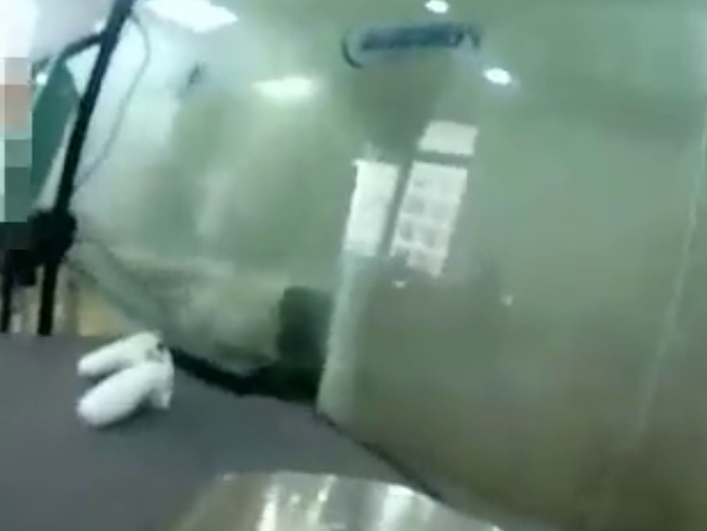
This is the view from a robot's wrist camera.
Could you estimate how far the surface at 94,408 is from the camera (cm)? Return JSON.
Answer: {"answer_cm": 41}
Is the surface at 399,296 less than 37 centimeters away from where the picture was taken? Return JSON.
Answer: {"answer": false}
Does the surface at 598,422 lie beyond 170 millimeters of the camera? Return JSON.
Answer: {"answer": true}
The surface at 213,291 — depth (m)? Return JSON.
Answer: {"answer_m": 0.88}
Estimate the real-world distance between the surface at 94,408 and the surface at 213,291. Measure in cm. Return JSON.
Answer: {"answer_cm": 48}
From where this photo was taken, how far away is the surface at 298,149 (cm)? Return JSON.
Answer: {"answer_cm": 77}
